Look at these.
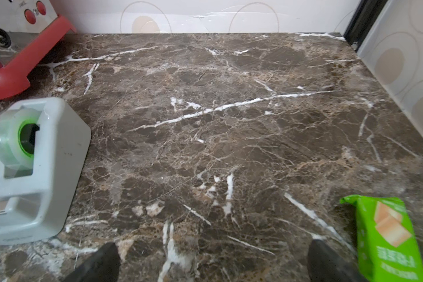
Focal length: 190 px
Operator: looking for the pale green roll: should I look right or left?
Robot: Left
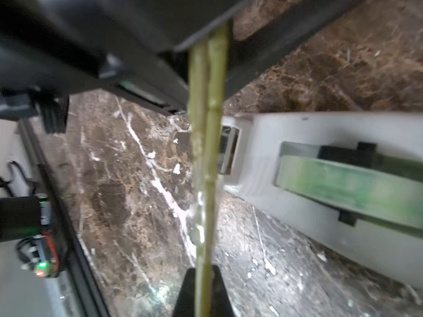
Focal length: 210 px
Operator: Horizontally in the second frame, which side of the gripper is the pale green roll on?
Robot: Right
